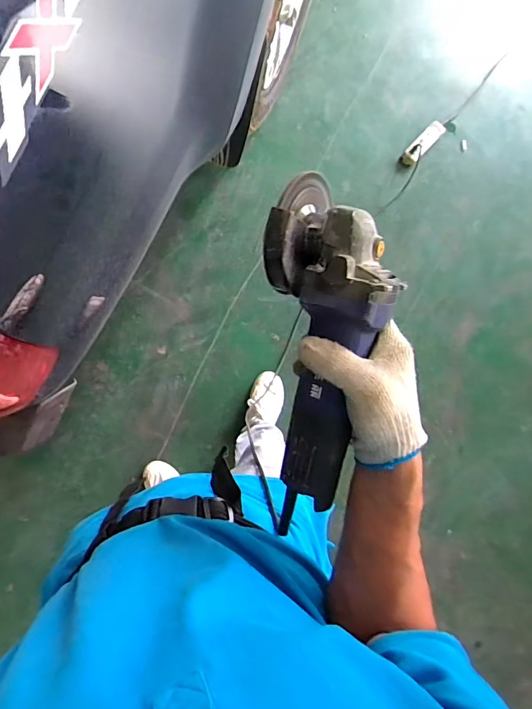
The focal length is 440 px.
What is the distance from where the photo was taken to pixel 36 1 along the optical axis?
0.303 metres

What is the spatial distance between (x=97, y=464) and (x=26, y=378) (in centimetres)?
89.6

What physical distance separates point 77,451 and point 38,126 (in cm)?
118.4

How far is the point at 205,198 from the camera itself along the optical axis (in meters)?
1.396

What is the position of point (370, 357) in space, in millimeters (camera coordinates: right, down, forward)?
(87, 3, 363)

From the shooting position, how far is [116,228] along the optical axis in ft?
2.044

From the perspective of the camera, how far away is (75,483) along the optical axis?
4.420 feet

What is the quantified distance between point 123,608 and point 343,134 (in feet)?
4.828

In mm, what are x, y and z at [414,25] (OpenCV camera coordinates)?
(531, -1175, 1556)

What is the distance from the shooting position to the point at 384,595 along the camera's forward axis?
380mm

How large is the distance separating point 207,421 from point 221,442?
8.7 centimetres

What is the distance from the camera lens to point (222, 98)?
29.51 inches

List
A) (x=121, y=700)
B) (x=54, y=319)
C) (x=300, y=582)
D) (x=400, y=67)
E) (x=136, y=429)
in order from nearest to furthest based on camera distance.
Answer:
(x=121, y=700)
(x=300, y=582)
(x=54, y=319)
(x=136, y=429)
(x=400, y=67)

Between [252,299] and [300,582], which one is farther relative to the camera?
[252,299]

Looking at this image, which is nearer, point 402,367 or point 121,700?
point 121,700

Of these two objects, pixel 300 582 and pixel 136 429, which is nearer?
pixel 300 582

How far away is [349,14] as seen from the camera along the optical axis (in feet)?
4.832

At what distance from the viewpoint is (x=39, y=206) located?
0.395 meters

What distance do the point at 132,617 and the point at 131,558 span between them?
0.085m

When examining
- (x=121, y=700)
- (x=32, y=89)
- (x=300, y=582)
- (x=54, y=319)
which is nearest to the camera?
(x=121, y=700)

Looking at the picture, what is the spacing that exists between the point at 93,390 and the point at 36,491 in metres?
0.349

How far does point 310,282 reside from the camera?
1.163 feet

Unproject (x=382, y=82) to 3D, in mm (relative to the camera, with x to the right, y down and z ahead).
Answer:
(387, -906, 1450)
